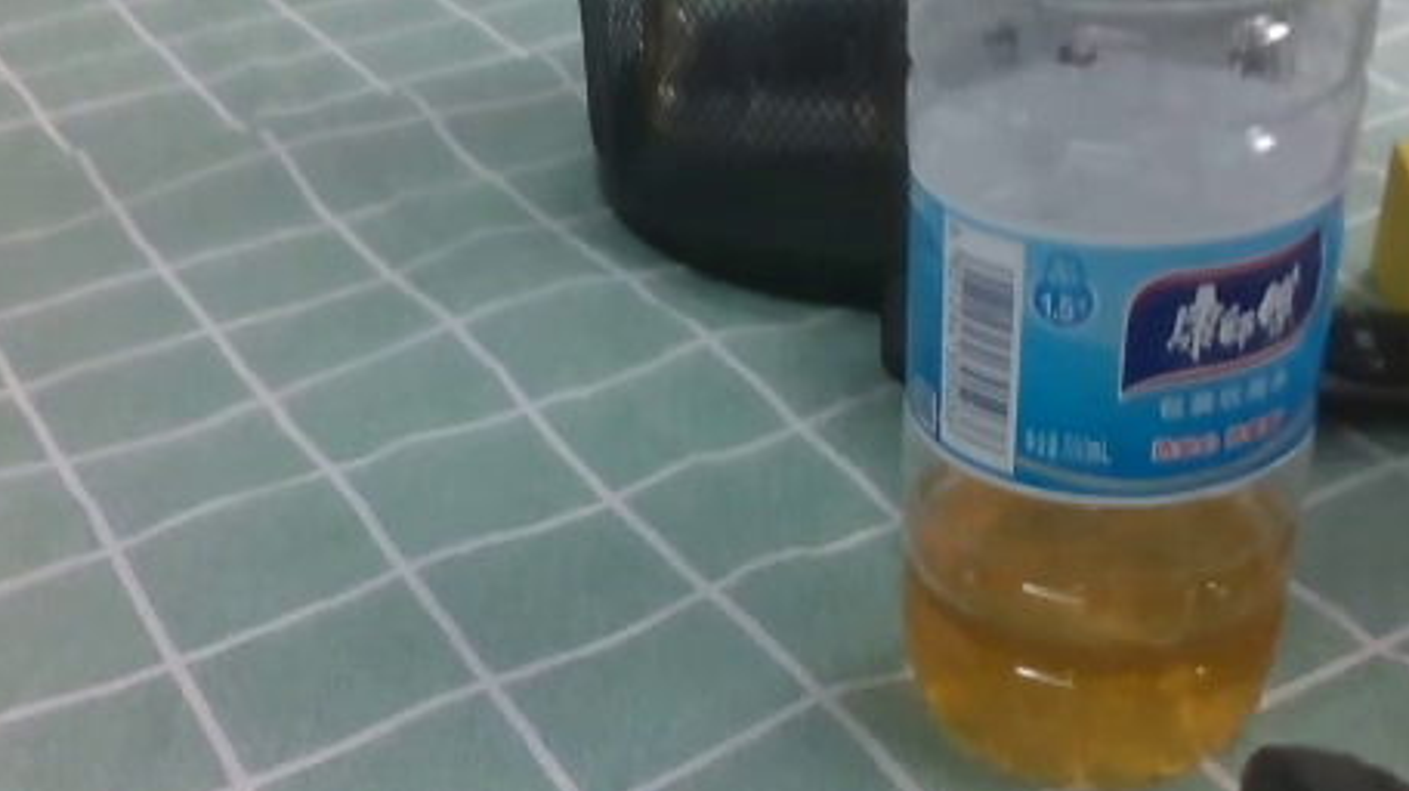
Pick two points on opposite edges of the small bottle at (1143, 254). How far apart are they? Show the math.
Real size ≈ 6.0 cm
Edge pixels: (910, 251), (1337, 257)
Apparent size = √((1337 − 910)² + (257 − 251)²) = 427 px
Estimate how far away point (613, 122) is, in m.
0.490
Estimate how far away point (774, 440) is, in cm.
41.2
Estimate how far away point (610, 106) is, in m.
0.489
